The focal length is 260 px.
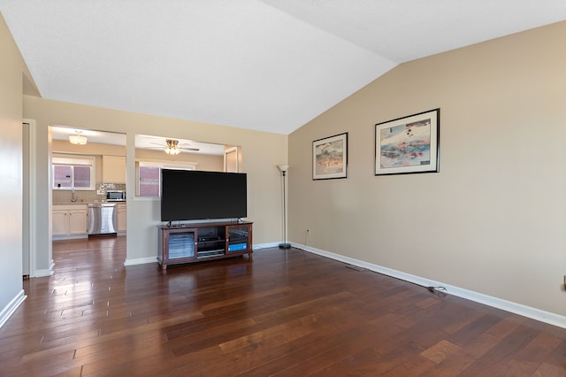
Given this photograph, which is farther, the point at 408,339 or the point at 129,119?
the point at 129,119

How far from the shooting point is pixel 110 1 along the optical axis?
2258 mm

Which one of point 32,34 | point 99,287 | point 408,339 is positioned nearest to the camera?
point 408,339

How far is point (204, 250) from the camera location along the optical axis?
14.3ft

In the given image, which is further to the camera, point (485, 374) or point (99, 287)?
point (99, 287)

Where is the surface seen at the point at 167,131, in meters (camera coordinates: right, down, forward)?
(-1.91, -0.94, 4.35)

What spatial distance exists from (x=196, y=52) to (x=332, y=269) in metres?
3.38

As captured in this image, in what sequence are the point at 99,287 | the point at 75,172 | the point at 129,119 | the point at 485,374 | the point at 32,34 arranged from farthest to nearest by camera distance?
the point at 75,172 > the point at 129,119 > the point at 99,287 > the point at 32,34 > the point at 485,374

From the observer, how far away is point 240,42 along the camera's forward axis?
9.59 ft

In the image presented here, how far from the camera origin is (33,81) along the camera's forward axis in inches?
122

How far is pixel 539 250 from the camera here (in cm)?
242

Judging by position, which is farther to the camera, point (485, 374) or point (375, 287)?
point (375, 287)

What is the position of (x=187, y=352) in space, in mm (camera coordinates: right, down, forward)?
(-675, 1154, 1850)

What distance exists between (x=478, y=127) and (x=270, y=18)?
8.05 ft

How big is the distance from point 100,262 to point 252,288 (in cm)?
283

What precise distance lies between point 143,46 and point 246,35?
1105 millimetres

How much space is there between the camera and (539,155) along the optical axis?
2414 millimetres

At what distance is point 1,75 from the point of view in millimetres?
2229

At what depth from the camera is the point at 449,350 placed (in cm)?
190

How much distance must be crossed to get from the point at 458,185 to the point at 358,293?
1.66 m

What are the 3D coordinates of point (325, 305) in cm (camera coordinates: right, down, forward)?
(43, 118, 265)

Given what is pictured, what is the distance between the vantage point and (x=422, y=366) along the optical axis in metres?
1.72

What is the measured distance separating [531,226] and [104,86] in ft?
16.4
